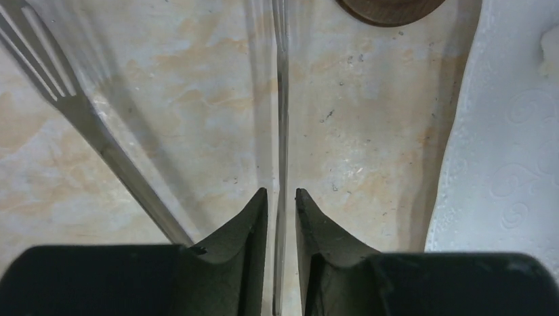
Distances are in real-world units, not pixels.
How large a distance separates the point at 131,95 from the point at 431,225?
0.694 ft

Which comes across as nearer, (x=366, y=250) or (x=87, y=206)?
(x=366, y=250)

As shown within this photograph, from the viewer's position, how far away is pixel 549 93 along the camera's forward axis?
0.200 metres

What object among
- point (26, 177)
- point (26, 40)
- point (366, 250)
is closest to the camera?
point (366, 250)

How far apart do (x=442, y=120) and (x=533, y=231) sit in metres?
0.137

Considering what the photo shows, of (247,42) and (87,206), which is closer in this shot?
(247,42)

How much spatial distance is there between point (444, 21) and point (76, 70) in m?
0.219

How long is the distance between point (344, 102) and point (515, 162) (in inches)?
5.63

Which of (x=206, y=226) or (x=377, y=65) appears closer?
(x=377, y=65)

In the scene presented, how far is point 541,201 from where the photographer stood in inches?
9.07

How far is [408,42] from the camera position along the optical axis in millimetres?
180

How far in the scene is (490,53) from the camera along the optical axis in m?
0.179

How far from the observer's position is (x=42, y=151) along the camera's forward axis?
0.174 meters

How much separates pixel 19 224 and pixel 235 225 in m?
0.180

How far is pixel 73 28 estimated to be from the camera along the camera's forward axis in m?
0.156

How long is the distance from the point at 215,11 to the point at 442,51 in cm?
14.2

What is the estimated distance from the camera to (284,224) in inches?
8.35

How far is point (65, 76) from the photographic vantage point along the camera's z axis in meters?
0.162

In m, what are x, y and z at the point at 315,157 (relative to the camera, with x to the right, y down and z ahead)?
(0.024, 0.000, 0.198)

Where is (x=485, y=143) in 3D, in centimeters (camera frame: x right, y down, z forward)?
(14.5, -1.1, 20.4)

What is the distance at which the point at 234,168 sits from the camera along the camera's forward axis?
0.634 ft

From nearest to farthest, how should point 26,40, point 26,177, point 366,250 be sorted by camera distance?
point 366,250
point 26,40
point 26,177

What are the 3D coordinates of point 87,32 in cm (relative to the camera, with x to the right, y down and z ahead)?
(-10.4, -6.8, 15.7)
